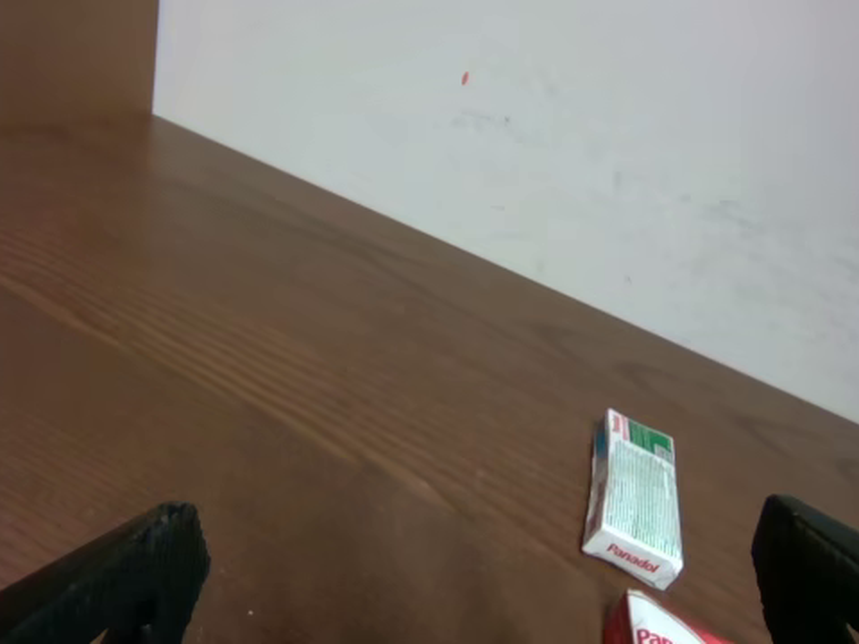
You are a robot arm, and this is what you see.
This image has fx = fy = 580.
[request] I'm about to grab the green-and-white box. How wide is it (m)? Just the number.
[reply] 0.05
